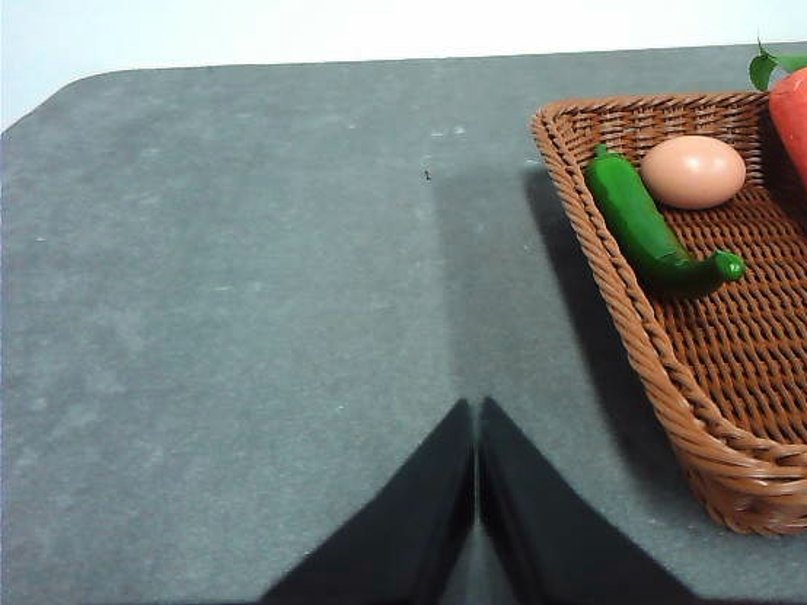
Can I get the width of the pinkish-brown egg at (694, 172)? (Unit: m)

Approx. 0.06 m.

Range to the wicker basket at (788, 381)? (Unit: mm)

Approx. 279 mm.

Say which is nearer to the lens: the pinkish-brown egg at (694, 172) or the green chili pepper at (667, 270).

The green chili pepper.

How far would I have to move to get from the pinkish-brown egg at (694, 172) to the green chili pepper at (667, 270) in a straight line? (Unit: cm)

Approx. 10 cm.

